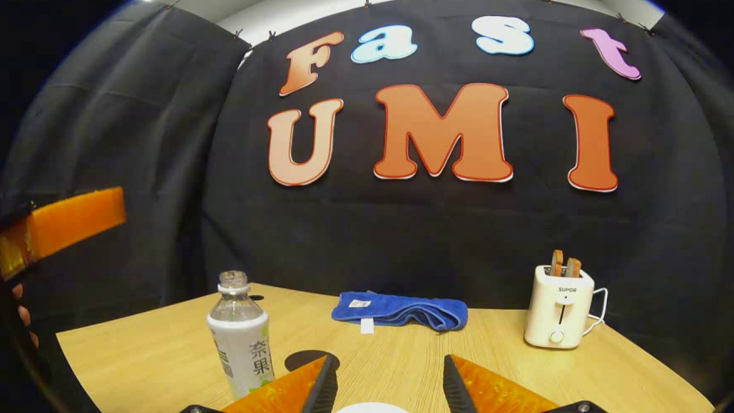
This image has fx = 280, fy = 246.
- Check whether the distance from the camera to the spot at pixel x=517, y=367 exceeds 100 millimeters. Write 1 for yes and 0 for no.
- 1
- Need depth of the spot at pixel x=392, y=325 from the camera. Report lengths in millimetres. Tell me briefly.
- Depth: 547 millimeters.
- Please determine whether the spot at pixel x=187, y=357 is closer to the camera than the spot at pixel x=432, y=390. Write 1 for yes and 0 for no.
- 0
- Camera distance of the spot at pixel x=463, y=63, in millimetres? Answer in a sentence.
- The spot at pixel x=463, y=63 sits about 669 millimeters away.
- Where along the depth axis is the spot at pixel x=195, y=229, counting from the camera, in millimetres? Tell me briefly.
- Depth: 947 millimeters.
